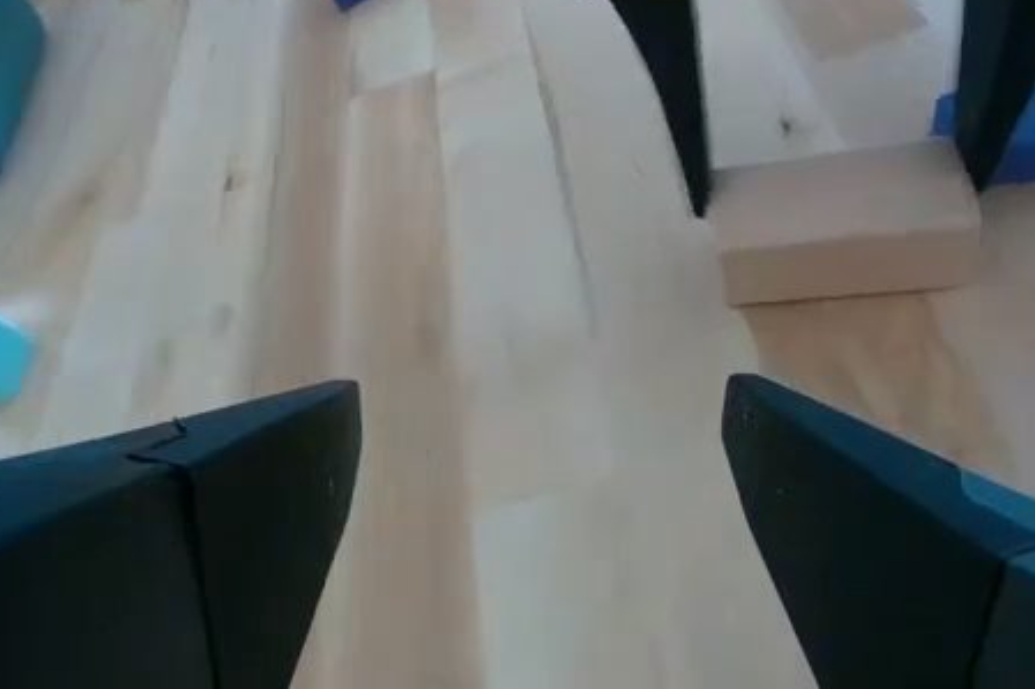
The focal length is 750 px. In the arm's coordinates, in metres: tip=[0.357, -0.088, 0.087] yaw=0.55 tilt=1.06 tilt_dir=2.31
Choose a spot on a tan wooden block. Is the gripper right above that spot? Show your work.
Tan wooden block: at (840, 224)
Going straight down, the gripper lands at: (641, 603)
Error right in the picture ≈ 0.068 m
Error up in the picture ≈ 0.082 m
Picture right, in the arm's axes = (cos(yaw), sin(yaw)) = (cos(0.55), sin(0.55)) = (0.853, 0.523)
Picture up, in the arm's axes = (-sin(yaw), cos(yaw)) = (-0.523, 0.853)
Move = error right * picture right + error up * picture up = 0.068 * (0.853, 0.523) + 0.082 * (-0.523, 0.853) = (0.015, 0.106) m
Goal = tip + move = (0.357, -0.088) + (0.015, 0.106) = (0.372, 0.018) m
Distance to move = sqrt(0.015^2 + 0.106^2) = 0.107 m
Lined up (within 0.02 m)? 0.107 >= 0.02, so no
